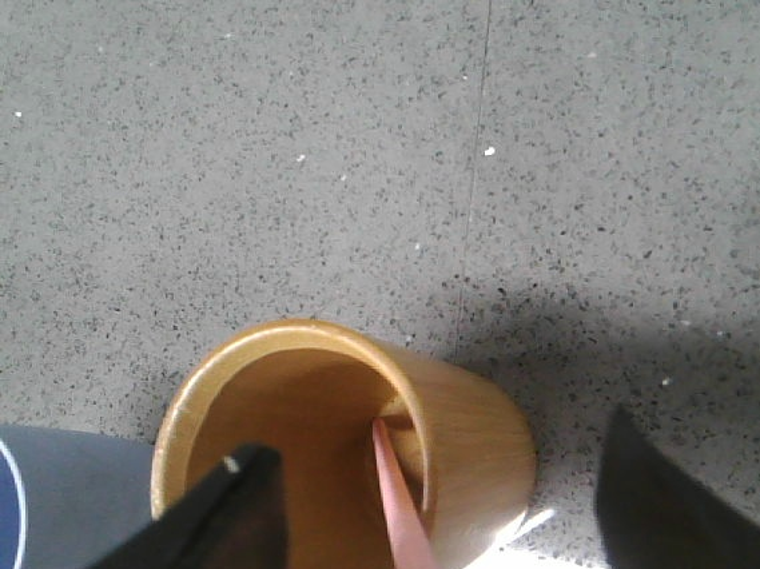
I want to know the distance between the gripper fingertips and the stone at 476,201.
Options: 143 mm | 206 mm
206 mm
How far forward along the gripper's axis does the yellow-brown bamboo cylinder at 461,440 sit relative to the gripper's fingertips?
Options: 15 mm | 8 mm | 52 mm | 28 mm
52 mm
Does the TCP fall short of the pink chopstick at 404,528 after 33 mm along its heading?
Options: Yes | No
No
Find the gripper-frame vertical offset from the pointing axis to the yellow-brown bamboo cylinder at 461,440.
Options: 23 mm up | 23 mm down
23 mm down
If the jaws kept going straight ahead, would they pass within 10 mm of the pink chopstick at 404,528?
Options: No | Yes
No
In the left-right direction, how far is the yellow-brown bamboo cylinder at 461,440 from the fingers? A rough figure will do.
7 mm right
